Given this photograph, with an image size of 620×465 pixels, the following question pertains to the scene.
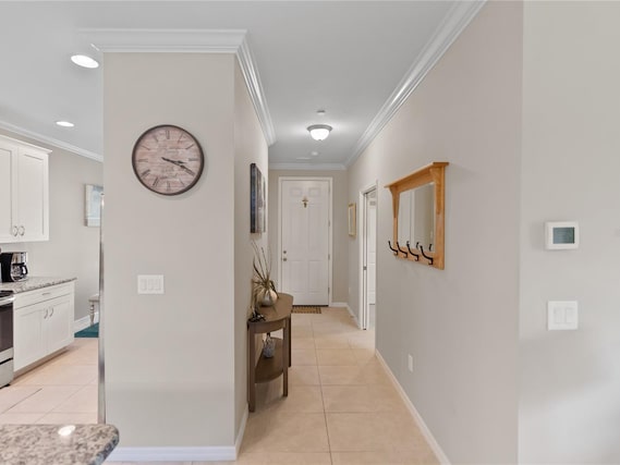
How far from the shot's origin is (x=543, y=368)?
1365 millimetres

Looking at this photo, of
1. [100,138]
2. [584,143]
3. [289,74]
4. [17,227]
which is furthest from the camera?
[100,138]

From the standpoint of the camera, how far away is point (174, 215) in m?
2.01

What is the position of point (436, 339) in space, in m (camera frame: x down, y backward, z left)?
(0.67, -2.13, -0.79)

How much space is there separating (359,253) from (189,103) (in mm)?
3358

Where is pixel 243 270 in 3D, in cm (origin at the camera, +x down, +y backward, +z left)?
(27, -238, 47)

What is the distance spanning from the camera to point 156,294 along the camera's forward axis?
79.3 inches

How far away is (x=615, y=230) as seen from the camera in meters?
1.36

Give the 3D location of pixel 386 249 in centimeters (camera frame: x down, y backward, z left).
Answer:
(17, -330, -74)

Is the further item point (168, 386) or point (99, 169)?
point (99, 169)

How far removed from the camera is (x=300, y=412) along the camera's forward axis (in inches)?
102

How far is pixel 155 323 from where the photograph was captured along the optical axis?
6.61 ft

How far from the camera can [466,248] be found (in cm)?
176

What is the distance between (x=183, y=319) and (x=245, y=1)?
176 centimetres

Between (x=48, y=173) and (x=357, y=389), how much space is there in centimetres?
421

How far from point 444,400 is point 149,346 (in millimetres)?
1784

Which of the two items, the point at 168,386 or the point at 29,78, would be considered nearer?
the point at 168,386

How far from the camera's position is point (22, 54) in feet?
6.95

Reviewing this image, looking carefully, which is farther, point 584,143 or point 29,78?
point 29,78

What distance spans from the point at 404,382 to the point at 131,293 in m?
2.15

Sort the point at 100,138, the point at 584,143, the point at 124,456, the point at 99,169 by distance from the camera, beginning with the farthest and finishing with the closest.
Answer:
the point at 99,169
the point at 100,138
the point at 124,456
the point at 584,143

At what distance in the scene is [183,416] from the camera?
201 cm

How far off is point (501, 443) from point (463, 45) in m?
1.92
